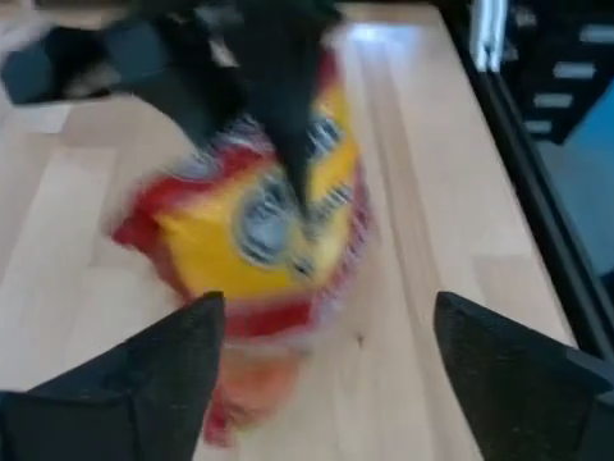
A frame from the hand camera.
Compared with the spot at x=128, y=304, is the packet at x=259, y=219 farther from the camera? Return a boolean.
False

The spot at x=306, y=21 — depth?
127 millimeters

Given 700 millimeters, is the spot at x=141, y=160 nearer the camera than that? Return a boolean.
True

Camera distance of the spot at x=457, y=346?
95 millimeters

